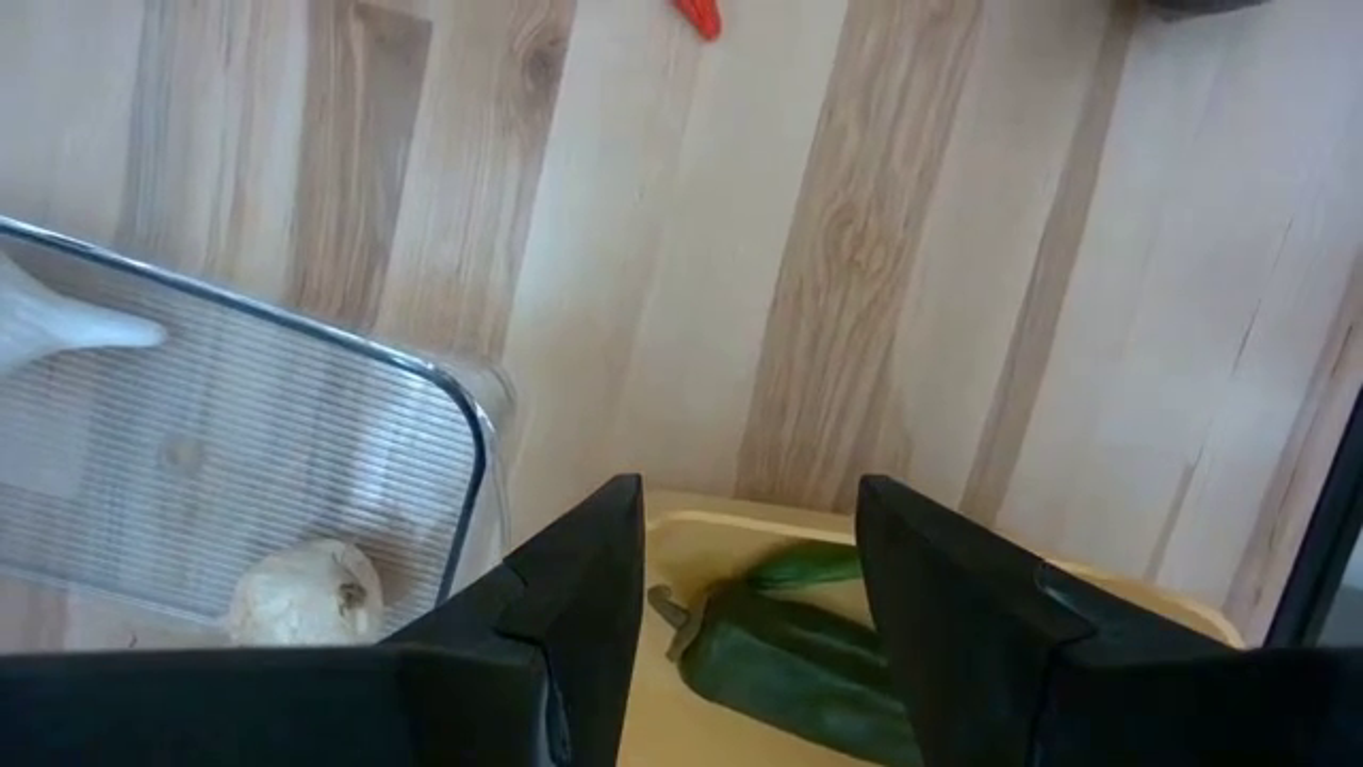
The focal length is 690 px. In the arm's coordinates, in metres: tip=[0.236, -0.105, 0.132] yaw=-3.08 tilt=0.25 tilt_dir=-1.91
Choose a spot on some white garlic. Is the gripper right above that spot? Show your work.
White garlic: at (305, 593)
Going straight down, the gripper lands at: (680, 399)
Offset right in the picture ≈ -0.118 m
Offset up in the picture ≈ -0.053 m
Picture right, in the arm's axes = (cos(yaw), sin(yaw)) = (cos(-3.08), sin(-3.08)) = (-0.998, -0.062)
Picture up, in the arm's axes = (-sin(yaw), cos(yaw)) = (0.062, -0.998)
Move = offset right · picture right + offset up · picture up = -0.118 · (-0.998, -0.062) + (-0.053) · (0.062, -0.998) = (0.114, 0.060) m
New position = tip + move = (0.236, -0.105) + (0.114, 0.060) = (0.350, -0.045) m
Length of the move = √(0.114² + 0.060²) = 0.129 m
Lined up (within 0.02 m)? 0.129 ≥ 0.02, so no
